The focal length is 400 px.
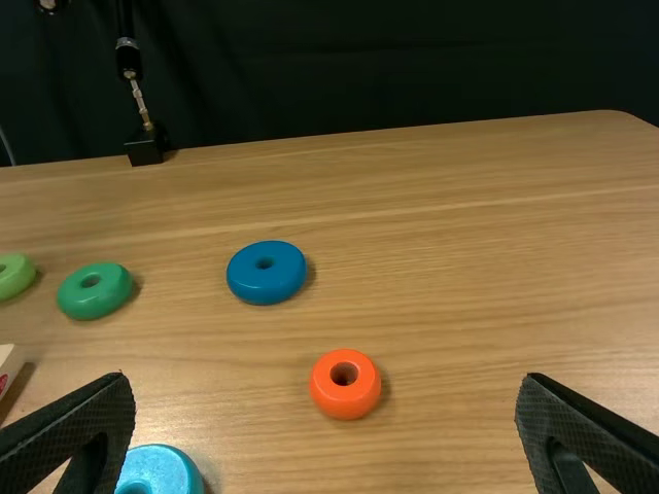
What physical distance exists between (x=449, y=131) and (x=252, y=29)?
1.105ft

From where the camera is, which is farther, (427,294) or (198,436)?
(427,294)

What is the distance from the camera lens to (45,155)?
28.22 inches

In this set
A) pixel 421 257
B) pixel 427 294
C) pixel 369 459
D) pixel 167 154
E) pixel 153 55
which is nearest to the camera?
pixel 369 459

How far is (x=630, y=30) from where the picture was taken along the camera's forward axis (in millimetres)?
594

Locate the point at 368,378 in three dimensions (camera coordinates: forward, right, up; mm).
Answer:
(237, 27, -77)

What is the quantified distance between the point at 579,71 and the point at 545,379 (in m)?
0.720

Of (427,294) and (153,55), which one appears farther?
(153,55)

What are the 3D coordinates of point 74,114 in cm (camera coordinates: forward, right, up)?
(67.3, -42.3, 22.9)

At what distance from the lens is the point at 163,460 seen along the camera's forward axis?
20.7 centimetres

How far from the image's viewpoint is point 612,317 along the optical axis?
284 millimetres

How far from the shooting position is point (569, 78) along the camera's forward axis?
0.633 metres

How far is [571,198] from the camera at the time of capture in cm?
41.3

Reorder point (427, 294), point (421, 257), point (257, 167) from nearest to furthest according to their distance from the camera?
point (427, 294) → point (421, 257) → point (257, 167)

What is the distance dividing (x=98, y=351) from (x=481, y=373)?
274 mm

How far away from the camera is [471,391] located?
0.811 feet

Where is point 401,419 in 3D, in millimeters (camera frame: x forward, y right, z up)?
(236, 46, -102)

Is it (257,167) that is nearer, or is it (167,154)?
(257,167)

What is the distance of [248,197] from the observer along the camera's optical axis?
46.8cm

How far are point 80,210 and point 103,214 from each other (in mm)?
36

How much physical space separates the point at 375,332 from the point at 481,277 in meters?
0.107

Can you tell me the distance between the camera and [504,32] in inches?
23.64

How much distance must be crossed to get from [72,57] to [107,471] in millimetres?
729
